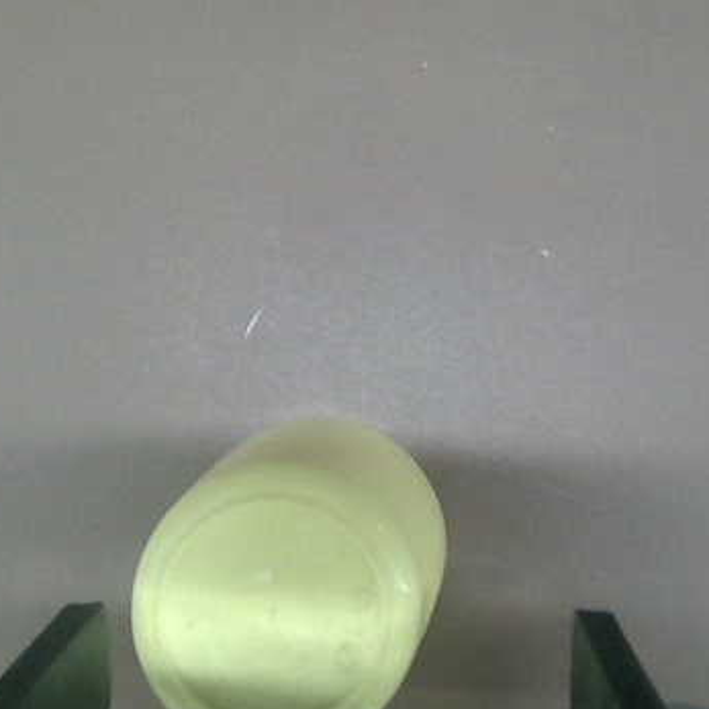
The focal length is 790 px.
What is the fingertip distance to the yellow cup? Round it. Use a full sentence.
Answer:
From the end effector fingertips to the yellow cup it is 2 centimetres.
